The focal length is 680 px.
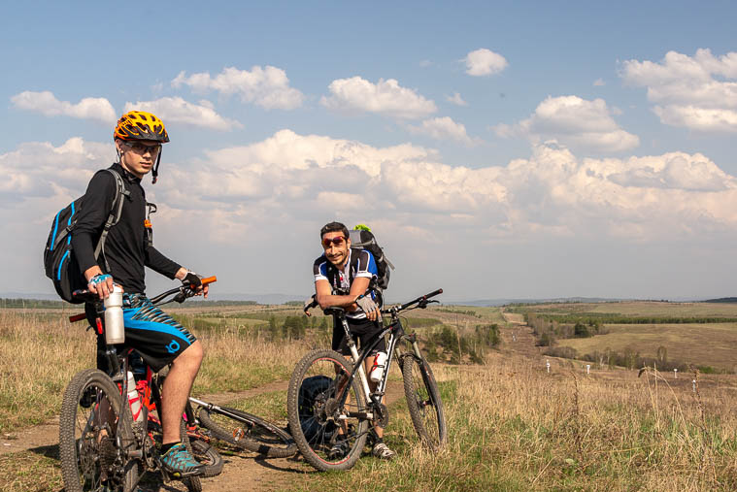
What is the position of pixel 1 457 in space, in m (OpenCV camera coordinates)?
(-2.82, 1.62, 5.25)

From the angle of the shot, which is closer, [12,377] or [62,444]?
[62,444]

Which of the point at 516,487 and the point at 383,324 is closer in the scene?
the point at 516,487

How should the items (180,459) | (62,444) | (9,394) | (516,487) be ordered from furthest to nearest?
(9,394)
(516,487)
(180,459)
(62,444)

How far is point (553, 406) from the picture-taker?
9.16 m

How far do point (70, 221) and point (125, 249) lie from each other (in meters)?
0.39

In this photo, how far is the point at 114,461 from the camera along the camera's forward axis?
3790 millimetres

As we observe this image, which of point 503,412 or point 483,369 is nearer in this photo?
point 503,412

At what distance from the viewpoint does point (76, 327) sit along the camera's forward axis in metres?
15.7

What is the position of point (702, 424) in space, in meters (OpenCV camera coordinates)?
(3.59, 1.92, 7.29)

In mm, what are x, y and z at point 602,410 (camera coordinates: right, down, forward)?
(3314, 2326, 9605)

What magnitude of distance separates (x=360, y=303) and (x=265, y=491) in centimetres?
171

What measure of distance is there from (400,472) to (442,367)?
46.0 feet

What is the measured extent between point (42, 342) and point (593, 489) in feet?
35.4

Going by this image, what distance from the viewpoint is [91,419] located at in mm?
3689

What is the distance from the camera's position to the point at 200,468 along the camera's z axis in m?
4.39

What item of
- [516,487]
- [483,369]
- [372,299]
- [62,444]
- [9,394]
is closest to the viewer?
[62,444]

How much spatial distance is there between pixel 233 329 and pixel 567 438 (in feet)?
45.7

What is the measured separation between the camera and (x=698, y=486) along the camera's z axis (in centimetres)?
550

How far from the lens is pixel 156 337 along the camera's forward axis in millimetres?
4189

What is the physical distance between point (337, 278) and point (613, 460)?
115 inches

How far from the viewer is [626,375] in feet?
174

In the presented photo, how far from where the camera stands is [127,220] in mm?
4280
